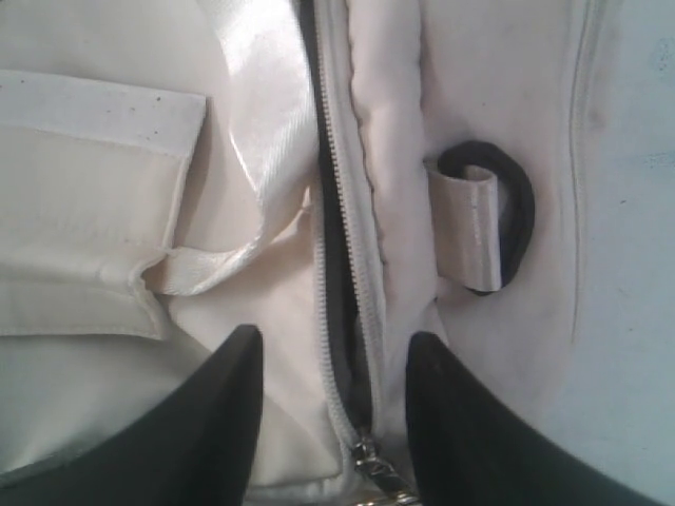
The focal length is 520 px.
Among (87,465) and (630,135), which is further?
(630,135)

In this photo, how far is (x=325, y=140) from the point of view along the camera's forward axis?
0.148 m

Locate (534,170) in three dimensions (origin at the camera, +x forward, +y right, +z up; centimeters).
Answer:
(17.7, 6.7, 2.1)

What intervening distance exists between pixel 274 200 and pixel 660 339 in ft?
0.702

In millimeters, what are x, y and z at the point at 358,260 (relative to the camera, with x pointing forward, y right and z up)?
(137, 6, -8)

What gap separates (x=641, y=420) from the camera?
25.9cm

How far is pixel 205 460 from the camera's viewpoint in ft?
0.235

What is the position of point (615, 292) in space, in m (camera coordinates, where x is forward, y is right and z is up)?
(0.262, 0.140, -0.030)

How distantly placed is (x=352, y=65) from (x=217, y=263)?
0.091 meters

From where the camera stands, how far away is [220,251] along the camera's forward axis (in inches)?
8.01

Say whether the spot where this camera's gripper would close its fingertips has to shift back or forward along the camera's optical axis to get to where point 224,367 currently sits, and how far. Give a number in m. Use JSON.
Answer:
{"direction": "back", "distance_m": 0.026}

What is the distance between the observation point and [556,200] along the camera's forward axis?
0.593 ft

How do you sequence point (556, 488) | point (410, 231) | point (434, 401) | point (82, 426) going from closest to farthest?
point (556, 488), point (434, 401), point (410, 231), point (82, 426)

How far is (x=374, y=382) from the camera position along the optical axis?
0.480ft

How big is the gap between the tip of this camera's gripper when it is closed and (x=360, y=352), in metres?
0.036

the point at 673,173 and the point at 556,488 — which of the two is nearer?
the point at 556,488

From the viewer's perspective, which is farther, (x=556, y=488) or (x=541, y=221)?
(x=541, y=221)

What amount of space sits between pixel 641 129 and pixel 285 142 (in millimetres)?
202

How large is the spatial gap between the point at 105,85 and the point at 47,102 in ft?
0.089

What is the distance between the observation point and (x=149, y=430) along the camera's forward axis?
7.5 cm

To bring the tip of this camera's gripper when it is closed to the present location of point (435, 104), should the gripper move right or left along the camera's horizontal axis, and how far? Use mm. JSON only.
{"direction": "right", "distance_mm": 32}

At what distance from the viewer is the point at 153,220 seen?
0.673 feet

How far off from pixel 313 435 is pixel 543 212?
0.108m

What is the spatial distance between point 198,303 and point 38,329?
0.070 meters

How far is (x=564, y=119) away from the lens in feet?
0.594

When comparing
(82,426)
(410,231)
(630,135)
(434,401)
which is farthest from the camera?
(630,135)

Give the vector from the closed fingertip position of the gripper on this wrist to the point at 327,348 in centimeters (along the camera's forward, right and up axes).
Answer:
(2.8, -0.2, -0.1)
